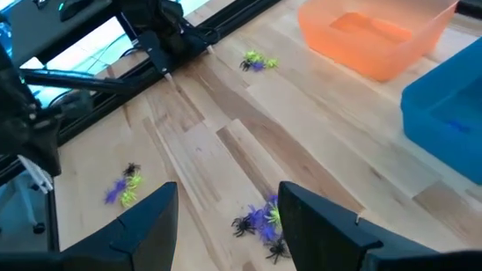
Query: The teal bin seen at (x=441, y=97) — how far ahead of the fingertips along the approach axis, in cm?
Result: 26.2 centimeters
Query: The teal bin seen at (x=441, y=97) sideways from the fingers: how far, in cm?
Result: Right by 28.8 centimeters
